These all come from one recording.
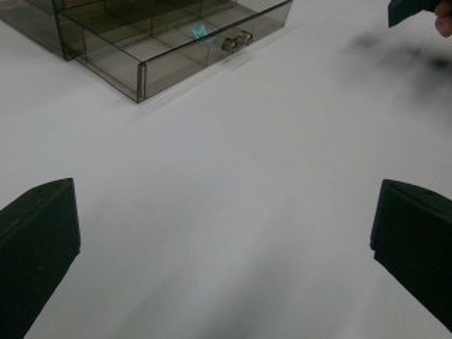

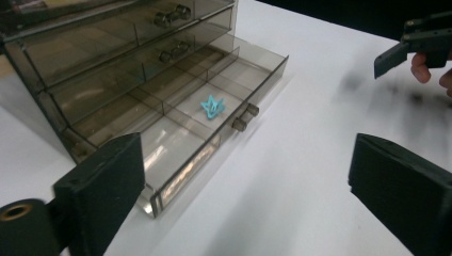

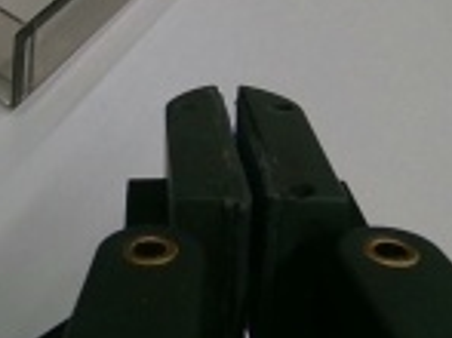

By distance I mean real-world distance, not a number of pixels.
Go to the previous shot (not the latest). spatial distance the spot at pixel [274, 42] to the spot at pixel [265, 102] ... 15 centimeters
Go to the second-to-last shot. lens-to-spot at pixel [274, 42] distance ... 37 centimeters
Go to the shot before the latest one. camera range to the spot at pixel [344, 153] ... 22 centimeters
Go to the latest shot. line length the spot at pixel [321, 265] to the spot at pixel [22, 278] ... 10 centimeters
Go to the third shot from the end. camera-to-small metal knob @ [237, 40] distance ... 28 centimeters
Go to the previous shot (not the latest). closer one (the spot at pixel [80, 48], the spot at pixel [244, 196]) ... the spot at pixel [80, 48]
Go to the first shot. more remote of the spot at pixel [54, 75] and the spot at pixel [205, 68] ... the spot at pixel [205, 68]
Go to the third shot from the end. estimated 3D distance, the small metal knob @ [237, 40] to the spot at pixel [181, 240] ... 20 centimeters
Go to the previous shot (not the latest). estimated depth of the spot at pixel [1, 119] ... 21 centimeters
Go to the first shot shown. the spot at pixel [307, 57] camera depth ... 32 centimeters
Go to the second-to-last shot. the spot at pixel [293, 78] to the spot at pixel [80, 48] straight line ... 24 centimeters
